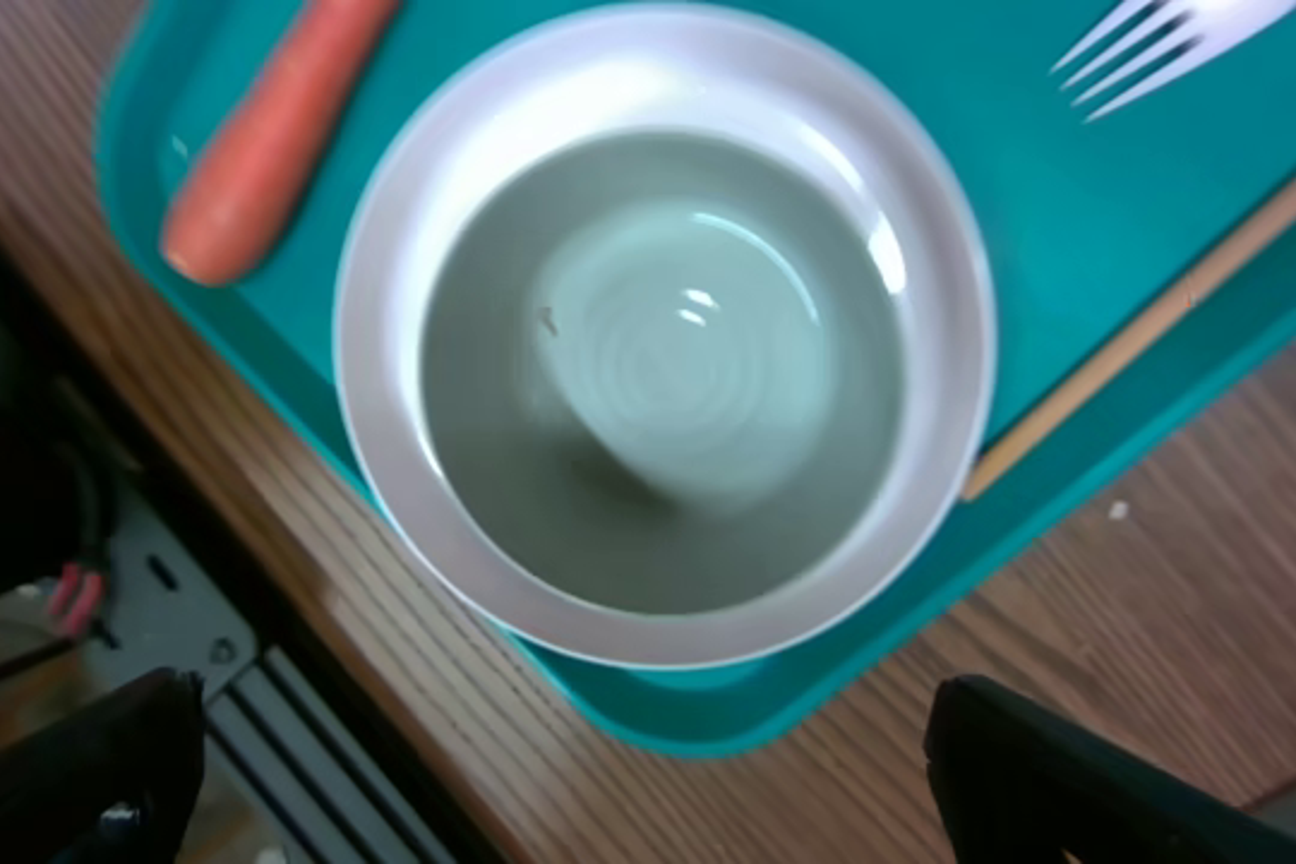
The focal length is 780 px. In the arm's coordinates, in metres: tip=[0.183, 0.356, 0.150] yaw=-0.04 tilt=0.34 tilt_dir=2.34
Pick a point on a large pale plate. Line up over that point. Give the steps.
Large pale plate: pixel (392, 519)
Where the gripper would land: (690, 451)
Offset right in the picture ≈ -0.092 m
Offset up in the picture ≈ -0.024 m
Picture right, in the arm's axes = (cos(yaw), sin(yaw)) = (cos(-0.04), sin(-0.04)) = (0.999, -0.040)
Picture up, in the arm's axes = (-sin(yaw), cos(yaw)) = (0.040, 0.999)
Move = offset right * picture right + offset up * picture up = -0.092 * (0.999, -0.040) + (-0.024) * (0.040, 0.999) = (-0.093, -0.020) m
New position = tip + move = (0.183, 0.356) + (-0.093, -0.020) = (0.090, 0.336) m
Distance to move = sqrt((-0.093)^2 + (-0.020)^2) = 0.095 m
Lined up already (within 0.02 m)? 0.095 >= 0.02, so no
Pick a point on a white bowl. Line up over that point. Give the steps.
White bowl: pixel (670, 361)
Where the gripper would land: (690, 451)
Offset right in the picture ≈ -0.007 m
Offset up in the picture ≈ 0.028 m
Picture right, in the arm's axes = (cos(yaw), sin(yaw)) = (cos(-0.04), sin(-0.04)) = (0.999, -0.040)
Picture up, in the arm's axes = (-sin(yaw), cos(yaw)) = (0.040, 0.999)
Move = offset right * picture right + offset up * picture up = -0.007 * (0.999, -0.040) + 0.028 * (0.040, 0.999) = (-0.006, 0.028) m
New position = tip + move = (0.183, 0.356) + (-0.006, 0.028) = (0.177, 0.384) m
Distance to move = sqrt((-0.006)^2 + 0.028^2) = 0.029 m
Lined up already (within 0.02 m)? 0.029 >= 0.02, so no
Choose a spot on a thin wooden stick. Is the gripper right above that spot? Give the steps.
Thin wooden stick: pixel (1148, 313)
Where the gripper would land: (690, 451)
Offset right in the picture ≈ 0.116 m
Offset up in the picture ≈ 0.045 m
Picture right, in the arm's axes = (cos(yaw), sin(yaw)) = (cos(-0.04), sin(-0.04)) = (0.999, -0.040)
Picture up, in the arm's axes = (-sin(yaw), cos(yaw)) = (0.040, 0.999)
Move = offset right * picture right + offset up * picture up = 0.116 * (0.999, -0.040) + 0.045 * (0.040, 0.999) = (0.118, 0.040) m
New position = tip + move = (0.183, 0.356) + (0.118, 0.040) = (0.301, 0.396) m
Distance to move = sqrt(0.118^2 + 0.040^2) = 0.125 m
Lined up (within 0.02 m)? 0.125 >= 0.02, so no
